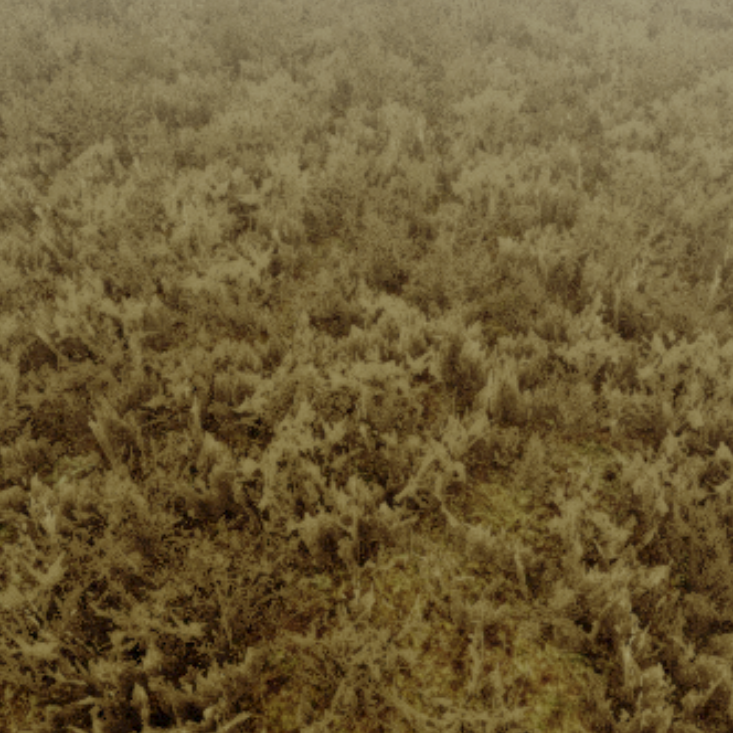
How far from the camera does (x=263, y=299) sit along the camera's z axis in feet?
16.1

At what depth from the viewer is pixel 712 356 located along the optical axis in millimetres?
3795

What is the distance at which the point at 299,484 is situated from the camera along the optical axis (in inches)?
150

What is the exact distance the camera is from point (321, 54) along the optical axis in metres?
7.81

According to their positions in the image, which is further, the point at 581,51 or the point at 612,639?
the point at 581,51

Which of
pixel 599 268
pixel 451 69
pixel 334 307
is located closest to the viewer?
pixel 599 268

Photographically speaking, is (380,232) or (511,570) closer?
(511,570)

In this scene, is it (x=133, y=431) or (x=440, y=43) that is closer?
(x=133, y=431)

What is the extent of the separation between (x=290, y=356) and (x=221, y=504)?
88 cm

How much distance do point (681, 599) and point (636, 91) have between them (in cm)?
492

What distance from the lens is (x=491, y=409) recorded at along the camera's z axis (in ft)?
13.2

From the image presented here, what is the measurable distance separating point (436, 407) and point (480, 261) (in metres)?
1.07

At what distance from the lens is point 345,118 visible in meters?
7.07

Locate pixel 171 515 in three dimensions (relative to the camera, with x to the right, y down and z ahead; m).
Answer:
(-0.89, 0.67, 3.50)

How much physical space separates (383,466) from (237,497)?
887mm

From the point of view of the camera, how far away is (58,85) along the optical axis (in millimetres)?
6430

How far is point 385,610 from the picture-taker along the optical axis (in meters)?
3.56

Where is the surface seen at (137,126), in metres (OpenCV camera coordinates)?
(-2.14, -2.28, 6.69)

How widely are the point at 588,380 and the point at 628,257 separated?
115 cm

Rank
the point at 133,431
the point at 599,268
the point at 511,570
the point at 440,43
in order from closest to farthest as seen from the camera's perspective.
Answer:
the point at 511,570 → the point at 133,431 → the point at 599,268 → the point at 440,43

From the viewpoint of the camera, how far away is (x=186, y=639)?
3201mm

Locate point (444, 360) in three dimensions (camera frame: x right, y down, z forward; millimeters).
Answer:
(498, -49, 4389)

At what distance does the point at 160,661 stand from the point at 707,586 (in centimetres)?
248
